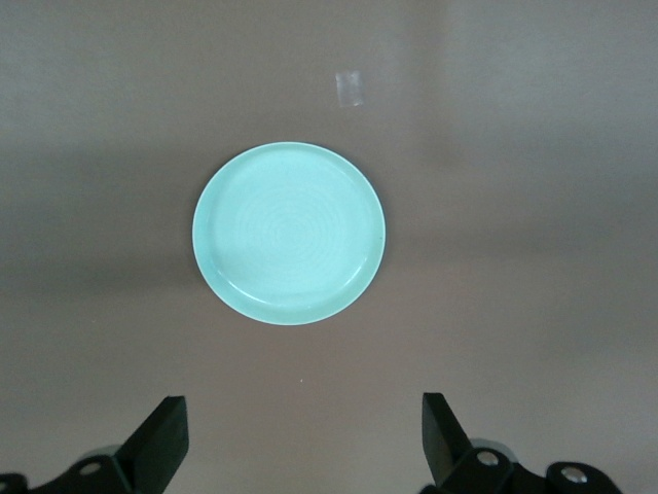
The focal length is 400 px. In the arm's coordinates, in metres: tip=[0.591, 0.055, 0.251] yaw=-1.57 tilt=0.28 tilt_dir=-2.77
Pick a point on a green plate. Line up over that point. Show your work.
Green plate: at (289, 231)
Going straight down, the gripper lands at: (294, 229)
Gap right in the picture ~ -0.006 m
Gap up in the picture ~ 0.000 m
Picture right, in the arm's axes = (cos(yaw), sin(yaw)) = (cos(-1.57), sin(-1.57)) = (0.001, -1.000)
Picture up, in the arm's axes = (-sin(yaw), cos(yaw)) = (1.000, 0.001)
Move = gap right * picture right + gap up * picture up = -0.006 * (0.001, -1.000) + 0.000 * (1.000, 0.001) = (0.000, 0.006) m
Goal = tip + move = (0.591, 0.055) + (0.000, 0.006) = (0.591, 0.061) m
Distance to move = sqrt(0.000**2 + 0.006**2) = 0.006 m
Lined up to begin with (within 0.02 m)? 0.006 < 0.02, so yes
